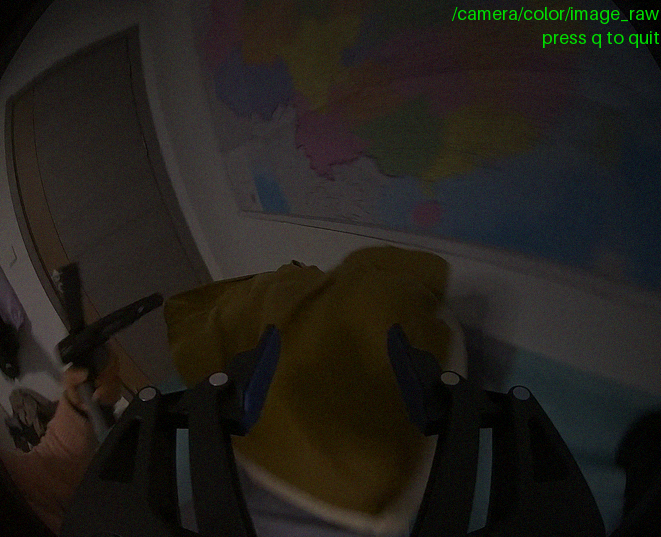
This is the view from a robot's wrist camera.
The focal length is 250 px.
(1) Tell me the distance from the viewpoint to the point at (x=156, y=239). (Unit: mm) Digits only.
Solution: 1005
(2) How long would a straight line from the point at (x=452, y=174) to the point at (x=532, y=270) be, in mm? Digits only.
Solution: 110
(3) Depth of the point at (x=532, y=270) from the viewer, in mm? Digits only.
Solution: 172
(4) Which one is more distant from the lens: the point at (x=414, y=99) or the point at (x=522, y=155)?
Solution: point at (x=414, y=99)
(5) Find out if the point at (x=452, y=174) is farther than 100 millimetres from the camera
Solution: Yes
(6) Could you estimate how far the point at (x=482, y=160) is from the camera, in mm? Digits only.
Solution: 157
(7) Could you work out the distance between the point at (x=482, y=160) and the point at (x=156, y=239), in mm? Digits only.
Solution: 1286
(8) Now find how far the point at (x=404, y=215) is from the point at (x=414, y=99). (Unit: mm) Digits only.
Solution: 123
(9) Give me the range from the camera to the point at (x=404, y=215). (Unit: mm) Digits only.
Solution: 250
